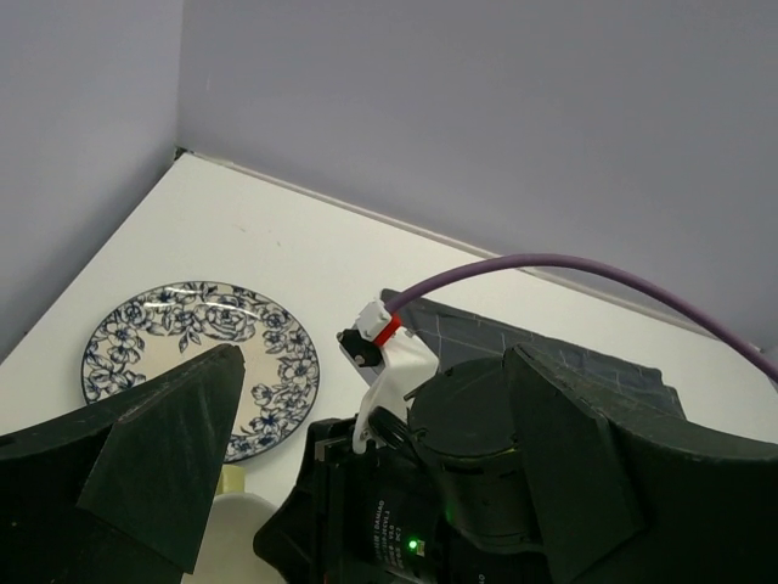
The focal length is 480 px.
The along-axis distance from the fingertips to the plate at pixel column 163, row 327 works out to 20 cm.
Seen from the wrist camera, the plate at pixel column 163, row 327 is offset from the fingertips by 23 cm left.
